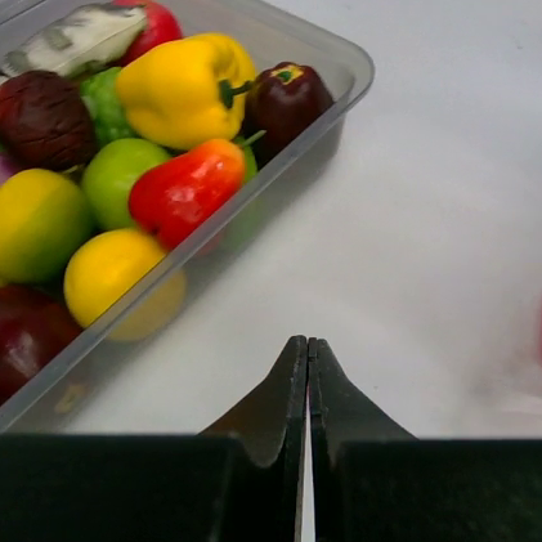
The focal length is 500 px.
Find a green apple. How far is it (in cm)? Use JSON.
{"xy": [117, 166], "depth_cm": 34.6}
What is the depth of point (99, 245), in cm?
31.3
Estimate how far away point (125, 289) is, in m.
0.305
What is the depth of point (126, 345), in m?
0.332
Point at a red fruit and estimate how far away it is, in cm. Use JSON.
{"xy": [5, 335], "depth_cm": 28.9}
